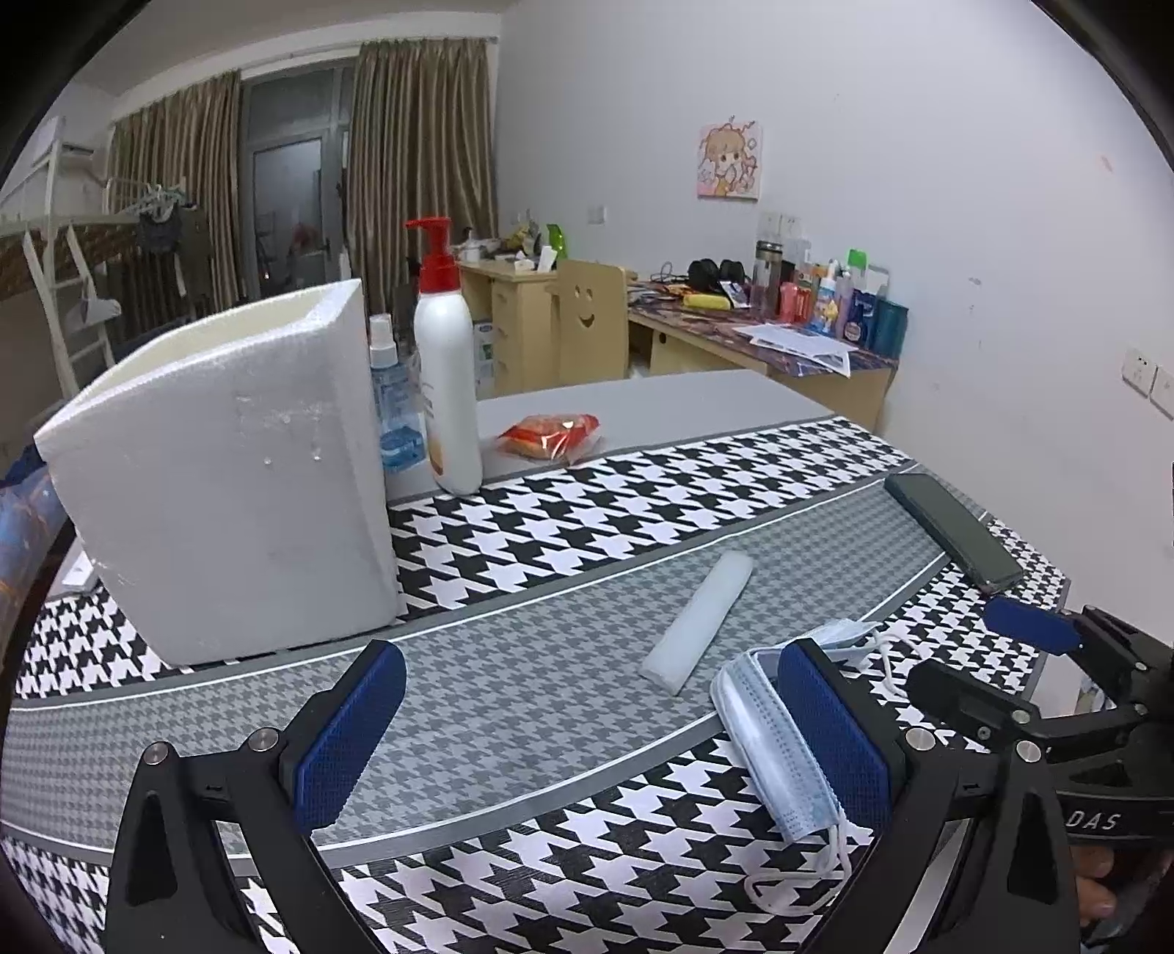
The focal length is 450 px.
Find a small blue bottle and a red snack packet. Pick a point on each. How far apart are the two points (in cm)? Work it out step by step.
Small blue bottle: pixel (401, 445), depth ≈ 34.6 cm
Red snack packet: pixel (540, 435), depth ≈ 36.8 cm
Difference across the image ≈ 11.4 cm
Depth difference = 36.8 - 34.6 = 2.2 cm
Total distance = √(difference across the image² + depth difference²) = √(11.4² + 2.2²) = 11.6 cm
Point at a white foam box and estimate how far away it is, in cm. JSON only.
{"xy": [218, 475], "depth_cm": 13.7}
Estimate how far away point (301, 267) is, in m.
2.67
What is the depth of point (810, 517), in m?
0.33
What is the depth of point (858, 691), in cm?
7.9
